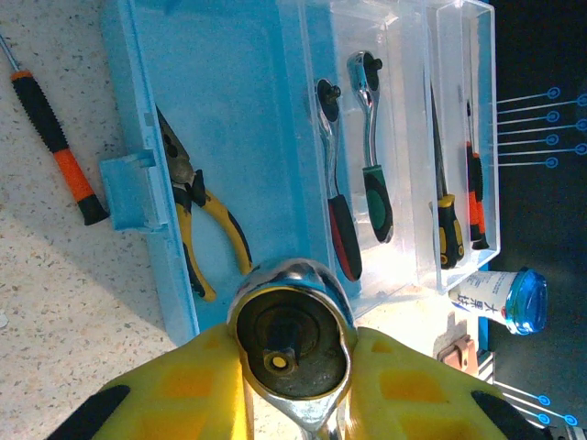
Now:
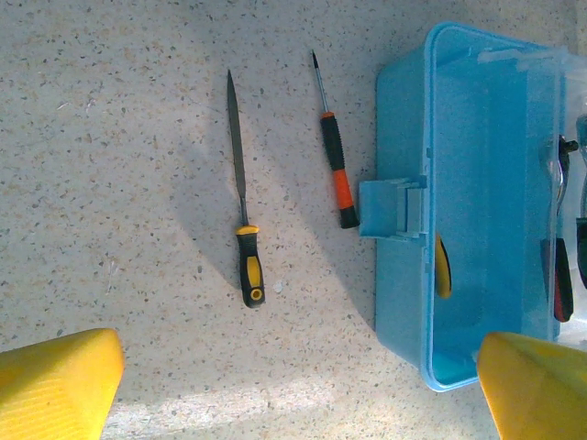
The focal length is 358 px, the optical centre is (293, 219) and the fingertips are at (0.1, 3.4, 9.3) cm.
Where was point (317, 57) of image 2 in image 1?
out of view
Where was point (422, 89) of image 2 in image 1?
[124, 38]
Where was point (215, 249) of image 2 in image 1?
out of view
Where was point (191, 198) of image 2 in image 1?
out of view
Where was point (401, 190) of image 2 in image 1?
[136, 169]
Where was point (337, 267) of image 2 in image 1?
[95, 272]
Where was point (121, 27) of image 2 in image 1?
out of view
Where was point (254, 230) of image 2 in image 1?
out of view
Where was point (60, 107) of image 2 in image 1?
out of view
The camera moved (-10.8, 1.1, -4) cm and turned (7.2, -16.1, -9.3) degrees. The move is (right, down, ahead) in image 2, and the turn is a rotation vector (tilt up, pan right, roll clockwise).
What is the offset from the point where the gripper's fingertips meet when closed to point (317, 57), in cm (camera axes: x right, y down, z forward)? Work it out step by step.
Match in image 1: out of view, so can't triangulate
Estimated depth ≈ 28.9 cm
Right of the camera = (x − centre x) × depth ÷ focal length = (317 − 293) × 28.9 ÷ 358 = 1.9 cm
Down from the camera = (y − centre y) × depth ÷ focal length = (57 − 219) × 28.9 ÷ 358 = -13.1 cm
From the fingertips = (right, down, depth) − fingertips = (1.9, -13.1, 28.9) − (0.1, 3.4, 9.3) = (1.8, -16.5, 19.6) cm
Between the fingers? no
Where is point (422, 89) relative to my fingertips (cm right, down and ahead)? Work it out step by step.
Match in image 1: (124, 38)
Lens distortion: small
With the camera's turn undone = (124, 38) rotated by (-7.2, 16.1, 9.3) degrees = (264, 88)
Parallax in x = 264 − 422 = -158 px
Pixels from centre = 264 − 293 = -29 px
Depth = (focal length × move right − pixels from centre × move ahead) ÷ parallax = (358 × (-10.8) − (-29) × (-4)) ÷ (-158) = (-3866.4 − 116) ÷ (-158) = -3982.4 ÷ (-158) = 25.2 cm
Right of the camera = (x − centre x) × depth ÷ focal length = (422 − 293) × 25.2 ÷ 358 = 9.1 cm
Down from the camera = (y − centre y) × depth ÷ focal length = (89 − 219) × 25.2 ÷ 358 = -9.2 cm
From the fingertips = (right, down, depth) − fingertips = (9.1, -9.2, 25.2) − (0.1, 3.4, 9.3) = (9.0, -12.6, 15.9) cm
Between the fingers? no
